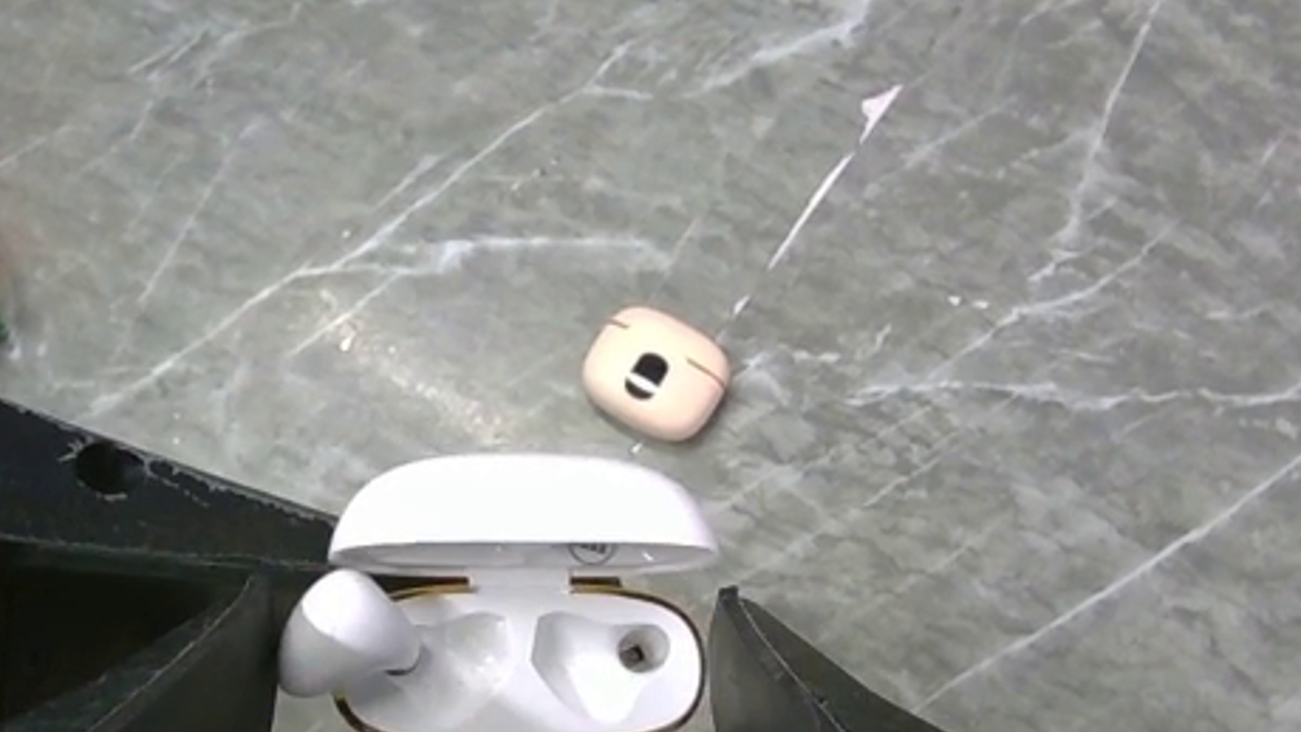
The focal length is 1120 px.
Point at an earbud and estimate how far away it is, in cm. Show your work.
Pixel: (346, 637)
Endpoints: (284, 633), (417, 633)
Size in the image = 417 − 284 = 133 px
Actual size ≈ 1.8 cm
Distance = focal length × actual size / size in the image = 1120 × 1.8 / 133 = 15.2 cm
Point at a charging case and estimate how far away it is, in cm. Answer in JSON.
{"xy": [547, 657], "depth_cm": 15.8}
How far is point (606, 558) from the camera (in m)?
0.160
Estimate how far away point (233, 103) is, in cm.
49.7
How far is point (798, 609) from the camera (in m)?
0.425
